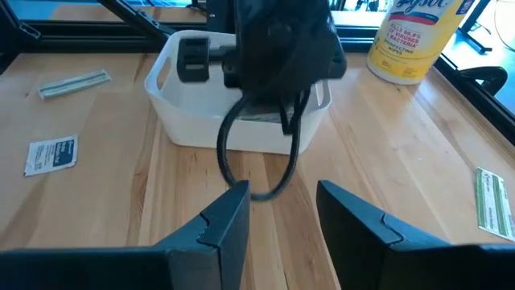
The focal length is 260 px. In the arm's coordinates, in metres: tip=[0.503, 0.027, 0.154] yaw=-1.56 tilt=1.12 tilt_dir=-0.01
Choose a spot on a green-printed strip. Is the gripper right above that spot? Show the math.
Green-printed strip: pixel (497, 196)
Going straight down, the gripper lands: below the picture
Gap right in the picture ~ 0.277 m
Gap up in the picture ~ 0.108 m
Picture right, in the arm's axes = (cos(yaw), sin(yaw)) = (cos(-1.56), sin(-1.56)) = (0.011, -1.000)
Picture up, in the arm's axes = (-sin(yaw), cos(yaw)) = (1.000, 0.011)
Move = gap right * picture right + gap up * picture up = 0.277 * (0.011, -1.000) + 0.108 * (1.000, 0.011) = (0.111, -0.276) m
Target = tip + move = (0.503, 0.027) + (0.111, -0.276) = (0.614, -0.249) m
Length of the move = sqrt(0.111**2 + (-0.276)**2) = 0.297 m
Lined up (within 0.02 m)? 0.297 >= 0.02, so no
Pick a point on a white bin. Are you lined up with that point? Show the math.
White bin: pixel (191, 105)
Going straight down, the gripper lands: below the picture
Gap right in the picture ~ -0.104 m
Gap up in the picture ~ 0.231 m
Picture right, in the arm's axes = (cos(yaw), sin(yaw)) = (cos(-1.56), sin(-1.56)) = (0.011, -1.000)
Picture up, in the arm's axes = (-sin(yaw), cos(yaw)) = (1.000, 0.011)
Move = gap right * picture right + gap up * picture up = -0.104 * (0.011, -1.000) + 0.231 * (1.000, 0.011) = (0.230, 0.107) m
Target = tip + move = (0.503, 0.027) + (0.230, 0.107) = (0.733, 0.134) m
Length of the move = sqrt(0.230**2 + 0.107**2) = 0.254 m
Lined up (within 0.02 m)? 0.254 >= 0.02, so no
